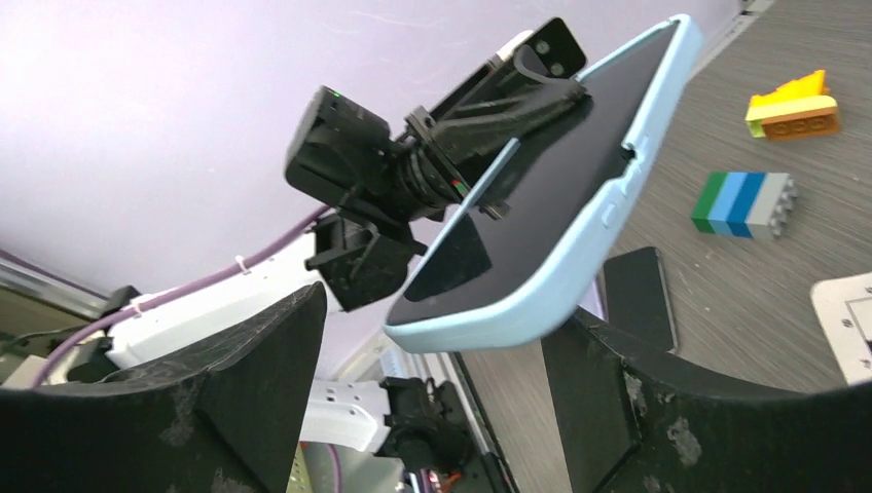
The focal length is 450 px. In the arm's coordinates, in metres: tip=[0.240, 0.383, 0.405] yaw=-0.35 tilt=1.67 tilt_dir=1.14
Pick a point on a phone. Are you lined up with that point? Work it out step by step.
Phone: at (633, 292)
Spot straight below the gripper: (429, 298)
Error right in the image ≈ -0.008 m, ignoring height (the point only appears right of the landing spot because of the viewpoint)
Error up in the image ≈ 0.249 m
Image right, in the arm's axes = (cos(yaw), sin(yaw)) = (cos(-0.35), sin(-0.35)) = (0.939, -0.343)
Image up, in the arm's axes = (-sin(yaw), cos(yaw)) = (0.343, 0.939)
Move = error right · image right + error up · image up = -0.008 · (0.939, -0.343) + 0.249 · (0.343, 0.939) = (0.078, 0.237) m
Goal = tip + move = (0.240, 0.383) + (0.078, 0.237) = (0.318, 0.620) m
Distance to move = √(0.078² + 0.237²) = 0.250 m
Lined up (within 0.02 m)? 0.250 ≥ 0.02, so no
